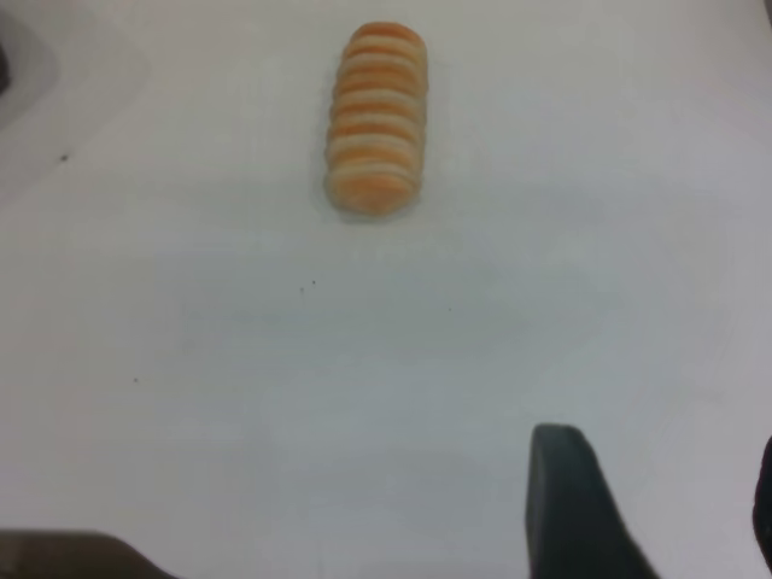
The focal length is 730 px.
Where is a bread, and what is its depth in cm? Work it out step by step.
Location: (376, 135)
Edge pixels: (331, 116), (424, 122)
Span in the image = √((424 − 331)² + (122 − 116)²) = 93 px
Real span ≈ 6.3 cm
Depth = focal length × real span ÷ span in the image = 730 × 6.3 ÷ 93 = 49.5 cm
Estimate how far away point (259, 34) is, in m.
0.558
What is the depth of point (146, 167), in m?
0.507
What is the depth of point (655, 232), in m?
0.488
